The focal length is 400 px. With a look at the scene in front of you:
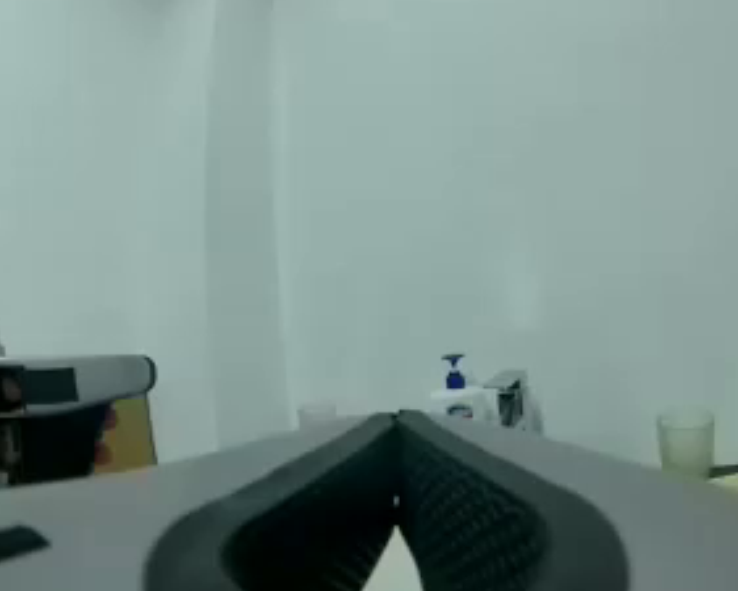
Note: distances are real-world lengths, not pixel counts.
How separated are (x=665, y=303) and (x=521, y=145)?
1.146 feet

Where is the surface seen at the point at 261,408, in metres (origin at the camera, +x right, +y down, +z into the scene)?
(-0.244, 0.260, 0.896)

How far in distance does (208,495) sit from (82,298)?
1065 millimetres

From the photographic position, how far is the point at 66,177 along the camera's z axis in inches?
33.23

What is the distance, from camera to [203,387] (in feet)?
2.738

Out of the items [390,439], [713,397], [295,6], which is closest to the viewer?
[390,439]

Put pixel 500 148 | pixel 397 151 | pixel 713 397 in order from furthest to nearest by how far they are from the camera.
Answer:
pixel 397 151, pixel 500 148, pixel 713 397

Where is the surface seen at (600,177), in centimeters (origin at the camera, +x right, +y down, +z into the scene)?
(37.0, -17.9, 55.2)

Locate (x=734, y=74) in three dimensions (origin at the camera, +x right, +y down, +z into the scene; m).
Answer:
(0.560, -0.312, 0.402)

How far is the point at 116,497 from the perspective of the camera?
63 millimetres

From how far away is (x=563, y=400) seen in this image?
0.614 m

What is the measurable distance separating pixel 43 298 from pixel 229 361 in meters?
0.488

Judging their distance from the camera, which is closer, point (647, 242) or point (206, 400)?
point (647, 242)

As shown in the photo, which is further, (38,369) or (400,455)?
(38,369)

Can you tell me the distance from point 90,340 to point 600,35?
4.211 feet

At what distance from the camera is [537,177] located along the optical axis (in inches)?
24.01

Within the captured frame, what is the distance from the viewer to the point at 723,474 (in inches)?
17.46

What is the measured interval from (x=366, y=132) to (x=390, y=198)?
163 millimetres

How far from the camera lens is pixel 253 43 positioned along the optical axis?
919 mm

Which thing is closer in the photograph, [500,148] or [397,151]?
[500,148]

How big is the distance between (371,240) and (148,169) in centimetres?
65.5

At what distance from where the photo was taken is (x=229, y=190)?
86.7cm

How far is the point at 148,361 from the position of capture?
240 millimetres
